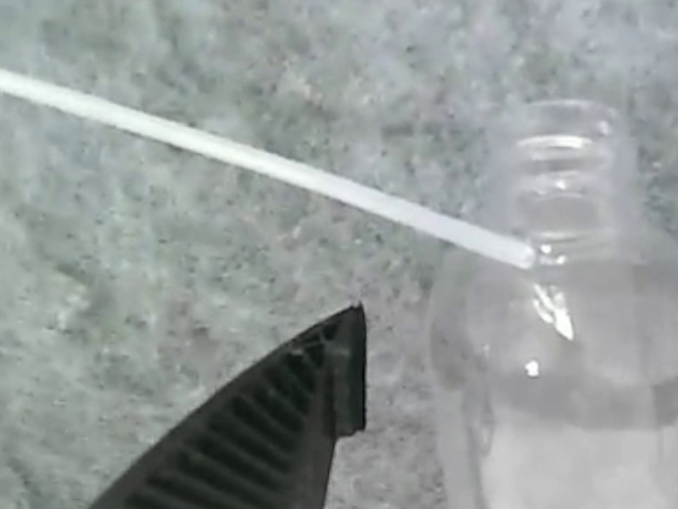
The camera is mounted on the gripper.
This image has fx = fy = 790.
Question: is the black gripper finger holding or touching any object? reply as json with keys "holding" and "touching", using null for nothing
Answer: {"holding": null, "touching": null}

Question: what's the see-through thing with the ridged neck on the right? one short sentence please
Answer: it's a clear bottle with a threaded neck.

Question: depth of the uncapped bottle at [585, 494]
Use centimetres.
Answer: 15.4

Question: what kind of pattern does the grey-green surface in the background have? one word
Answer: speckled

